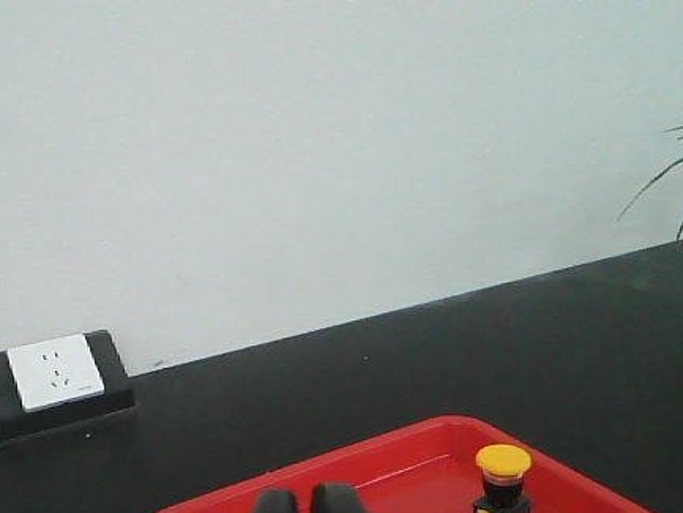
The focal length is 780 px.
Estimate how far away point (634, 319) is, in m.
1.032
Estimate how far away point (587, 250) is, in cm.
129.1
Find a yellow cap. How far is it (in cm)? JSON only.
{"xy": [499, 458], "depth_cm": 56.1}
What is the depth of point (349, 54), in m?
0.972
